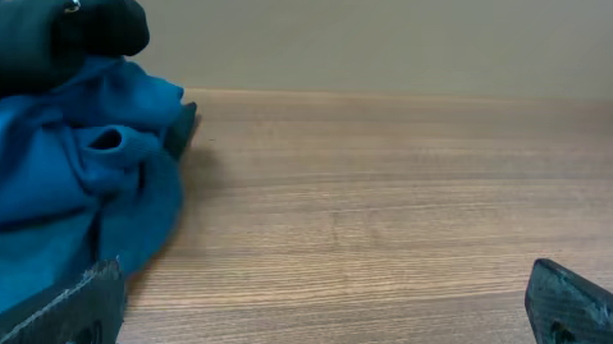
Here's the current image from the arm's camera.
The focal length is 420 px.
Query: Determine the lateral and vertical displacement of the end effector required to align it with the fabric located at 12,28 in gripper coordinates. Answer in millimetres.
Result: 183 millimetres to the left, 22 millimetres up
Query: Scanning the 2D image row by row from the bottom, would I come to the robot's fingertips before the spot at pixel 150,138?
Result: yes
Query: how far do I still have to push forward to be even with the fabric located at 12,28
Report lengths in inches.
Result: 6.6 inches
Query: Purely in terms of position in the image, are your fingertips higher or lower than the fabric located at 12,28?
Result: lower
